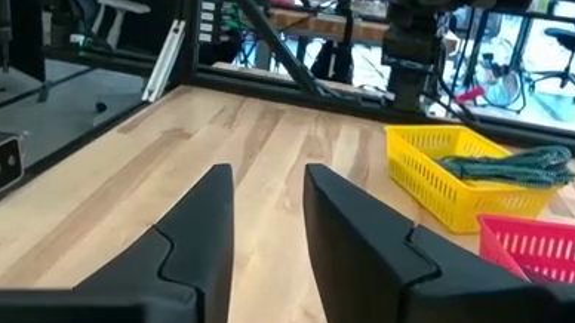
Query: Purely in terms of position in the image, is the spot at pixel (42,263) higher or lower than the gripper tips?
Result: lower
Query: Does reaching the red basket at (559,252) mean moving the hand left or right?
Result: right
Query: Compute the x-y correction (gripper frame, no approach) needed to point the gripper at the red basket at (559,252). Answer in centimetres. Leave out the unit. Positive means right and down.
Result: (24.7, 18.3)
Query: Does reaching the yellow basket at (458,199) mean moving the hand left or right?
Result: right
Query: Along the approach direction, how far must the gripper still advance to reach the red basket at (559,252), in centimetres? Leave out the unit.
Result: 21.8
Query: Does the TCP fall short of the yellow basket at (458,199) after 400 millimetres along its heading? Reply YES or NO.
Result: NO
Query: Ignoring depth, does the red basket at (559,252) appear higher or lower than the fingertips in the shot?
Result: lower
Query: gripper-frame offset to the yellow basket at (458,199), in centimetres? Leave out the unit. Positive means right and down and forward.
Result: (19.5, 17.6, 28.6)
